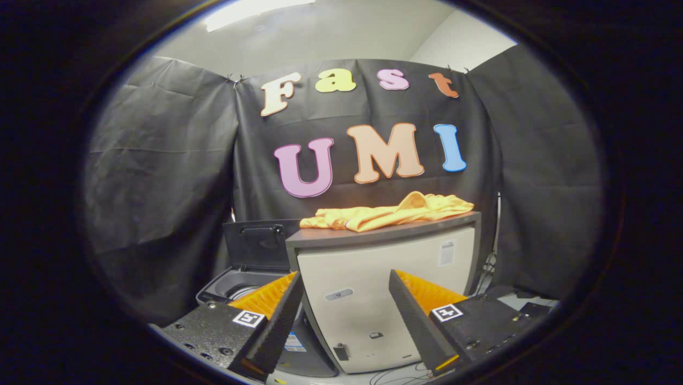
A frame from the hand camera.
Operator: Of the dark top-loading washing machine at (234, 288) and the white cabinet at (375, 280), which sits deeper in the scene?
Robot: dark top-loading washing machine
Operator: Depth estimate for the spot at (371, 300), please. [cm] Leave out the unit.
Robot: 26.9
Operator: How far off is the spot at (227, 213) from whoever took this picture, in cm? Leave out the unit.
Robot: 72.3
